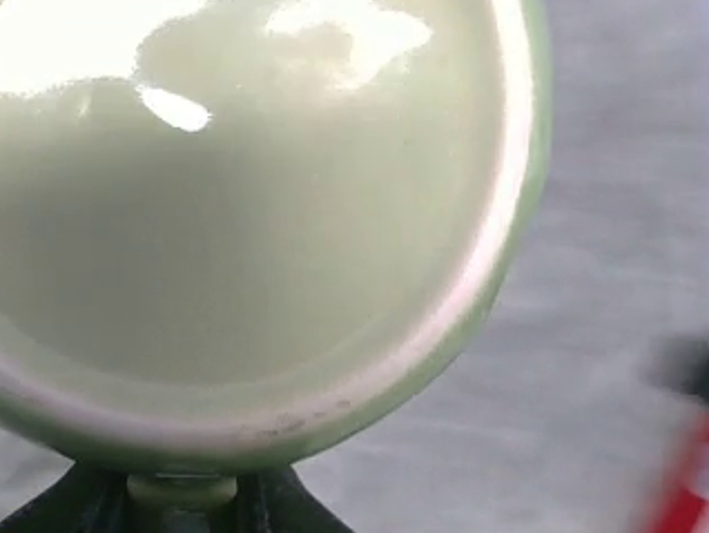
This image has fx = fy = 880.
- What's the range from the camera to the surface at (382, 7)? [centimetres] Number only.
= 9.6
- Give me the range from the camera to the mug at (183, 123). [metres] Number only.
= 0.090
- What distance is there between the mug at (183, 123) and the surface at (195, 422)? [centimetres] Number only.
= 3.2
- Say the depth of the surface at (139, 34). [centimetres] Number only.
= 8.8
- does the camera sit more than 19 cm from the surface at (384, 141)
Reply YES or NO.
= NO.
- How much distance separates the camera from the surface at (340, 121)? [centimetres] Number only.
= 9.5
